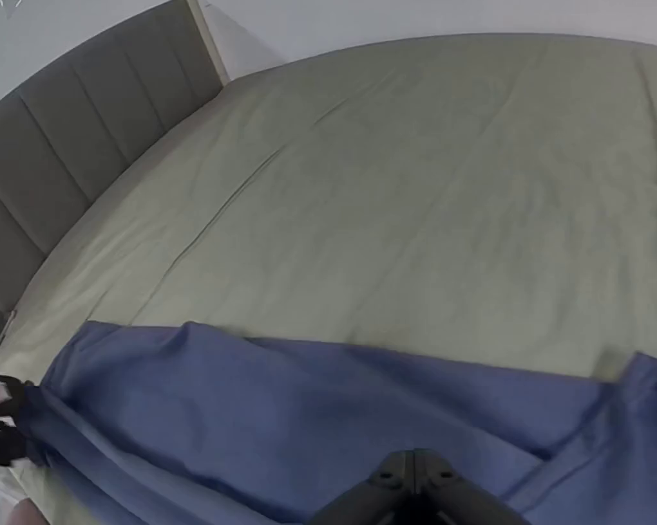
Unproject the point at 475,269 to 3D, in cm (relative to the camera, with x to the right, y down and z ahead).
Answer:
(11.0, 0.4, 26.0)

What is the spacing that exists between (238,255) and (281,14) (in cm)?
94.6

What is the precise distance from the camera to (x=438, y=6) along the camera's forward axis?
79.2 centimetres

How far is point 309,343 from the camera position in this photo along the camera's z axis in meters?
0.263

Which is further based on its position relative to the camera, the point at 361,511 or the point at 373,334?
the point at 373,334

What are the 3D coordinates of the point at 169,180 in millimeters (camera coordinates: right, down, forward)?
(-289, -149, 621)

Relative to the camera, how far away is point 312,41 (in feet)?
3.277

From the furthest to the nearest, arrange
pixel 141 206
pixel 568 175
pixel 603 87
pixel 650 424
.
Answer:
pixel 141 206
pixel 603 87
pixel 568 175
pixel 650 424

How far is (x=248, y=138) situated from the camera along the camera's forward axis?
2.031 feet

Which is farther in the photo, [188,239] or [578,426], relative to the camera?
[188,239]

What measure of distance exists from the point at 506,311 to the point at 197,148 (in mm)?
651

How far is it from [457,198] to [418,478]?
289 millimetres

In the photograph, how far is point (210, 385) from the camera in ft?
0.849

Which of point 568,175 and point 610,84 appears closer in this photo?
point 568,175

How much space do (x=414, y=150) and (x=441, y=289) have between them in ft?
0.701

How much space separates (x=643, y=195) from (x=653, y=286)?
0.117 meters

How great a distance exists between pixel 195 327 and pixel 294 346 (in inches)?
3.95

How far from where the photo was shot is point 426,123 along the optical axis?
450 mm

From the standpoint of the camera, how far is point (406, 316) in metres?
0.254

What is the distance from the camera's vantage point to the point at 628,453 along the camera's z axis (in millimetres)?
125

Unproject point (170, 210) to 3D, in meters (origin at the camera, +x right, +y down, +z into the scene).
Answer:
(-0.238, -0.080, 0.523)

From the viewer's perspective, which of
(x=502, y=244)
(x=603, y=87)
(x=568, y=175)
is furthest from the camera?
(x=603, y=87)

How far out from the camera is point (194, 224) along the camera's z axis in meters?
0.461
